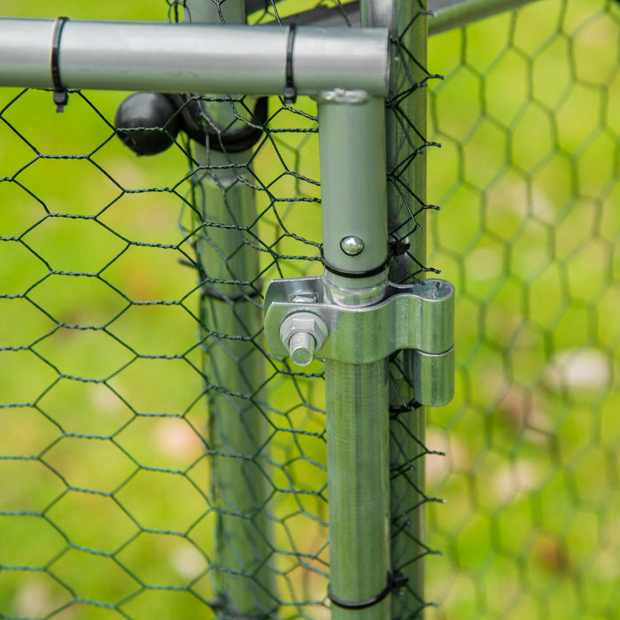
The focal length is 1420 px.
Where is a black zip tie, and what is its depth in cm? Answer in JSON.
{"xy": [55, 67], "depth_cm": 52.3}
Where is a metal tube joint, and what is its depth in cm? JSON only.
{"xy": [368, 329], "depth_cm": 56.0}
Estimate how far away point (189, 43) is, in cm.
51.5
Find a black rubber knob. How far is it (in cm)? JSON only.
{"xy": [147, 122], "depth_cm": 61.5}
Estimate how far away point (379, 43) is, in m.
0.503
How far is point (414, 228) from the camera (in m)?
0.577
